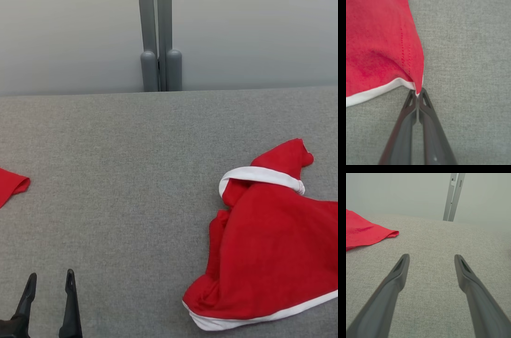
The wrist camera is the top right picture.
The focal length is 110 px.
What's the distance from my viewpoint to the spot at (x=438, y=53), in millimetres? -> The spot at (x=438, y=53) sits about 115 mm away.
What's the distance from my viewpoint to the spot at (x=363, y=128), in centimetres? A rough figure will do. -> 9 cm or so.
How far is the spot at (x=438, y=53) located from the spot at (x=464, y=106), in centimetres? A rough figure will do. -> My estimate is 6 cm.
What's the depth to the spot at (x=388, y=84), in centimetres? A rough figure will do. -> Its depth is about 10 cm.
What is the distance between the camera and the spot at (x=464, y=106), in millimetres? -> Close to 111 mm.
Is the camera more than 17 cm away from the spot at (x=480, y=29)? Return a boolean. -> false
